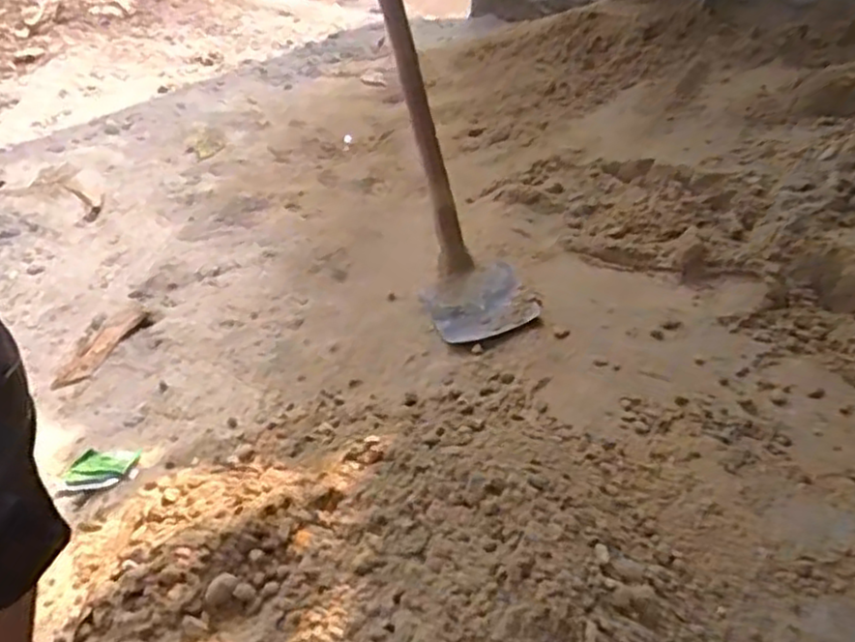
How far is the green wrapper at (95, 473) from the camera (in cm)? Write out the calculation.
Endpoints: (59, 490), (140, 453)
Real size ≈ 11.8 cm
Size in the image = √((140 - 59)² + (490 - 453)²) = 89 px
Focal length ≈ 750 px
Distance from the camera = focal length × real size / size in the image = 750 × 11.8 / 89 = 99.4 cm
